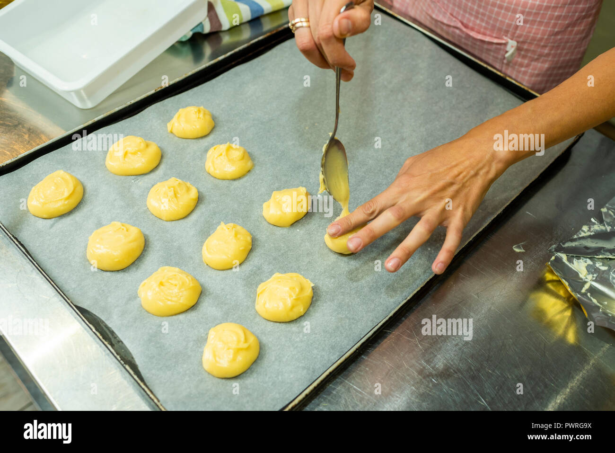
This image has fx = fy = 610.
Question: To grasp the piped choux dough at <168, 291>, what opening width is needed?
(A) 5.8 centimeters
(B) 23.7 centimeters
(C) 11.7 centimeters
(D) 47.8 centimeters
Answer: (A)

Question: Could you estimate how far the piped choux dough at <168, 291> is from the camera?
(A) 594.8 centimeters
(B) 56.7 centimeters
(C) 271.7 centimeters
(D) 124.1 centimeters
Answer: (B)

